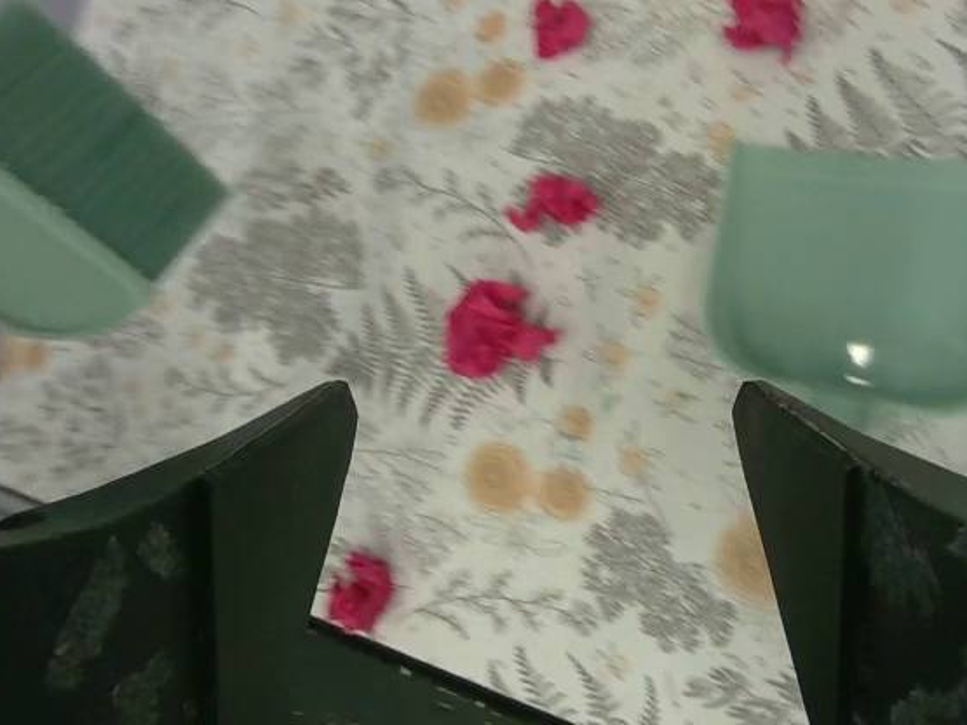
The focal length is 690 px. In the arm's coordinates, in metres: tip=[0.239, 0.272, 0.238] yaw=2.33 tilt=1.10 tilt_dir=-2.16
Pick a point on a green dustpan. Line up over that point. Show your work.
Green dustpan: at (875, 276)
Where the gripper would land: (716, 423)
Gap right in the picture ≈ 0.081 m
Gap up in the picture ≈ 0.069 m
Picture right, in the arm's axes = (cos(yaw), sin(yaw)) = (cos(2.33), sin(2.33)) = (-0.688, 0.725)
Picture up, in the arm's axes = (-sin(yaw), cos(yaw)) = (-0.725, -0.688)
Move = gap right × picture right + gap up × picture up = 0.081 × (-0.688, 0.725) + 0.069 × (-0.725, -0.688) = (-0.106, 0.011) m
Goal = tip + move = (0.239, 0.272) + (-0.106, 0.011) = (0.133, 0.283) m
Length of the move = √((-0.106)² + 0.011²) = 0.107 m
Lined up to begin with (within 0.02 m)? 0.107 ≥ 0.02, so no
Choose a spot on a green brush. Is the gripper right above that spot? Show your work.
Green brush: at (96, 197)
Where the gripper would land: (716, 423)
Gap right in the picture ≈ -0.231 m
Gap up in the picture ≈ 0.098 m
Picture right, in the arm's axes = (cos(yaw), sin(yaw)) = (cos(2.33), sin(2.33)) = (-0.688, 0.725)
Picture up, in the arm's axes = (-sin(yaw), cos(yaw)) = (-0.725, -0.688)
Move = gap right × picture right + gap up × picture up = -0.231 × (-0.688, 0.725) + 0.098 × (-0.725, -0.688) = (0.088, -0.235) m
Goal = tip + move = (0.239, 0.272) + (0.088, -0.235) = (0.327, 0.037) m
Length of the move = √(0.088² + (-0.235)²) = 0.251 m
Lined up (within 0.02 m)? 0.251 ≥ 0.02, so no
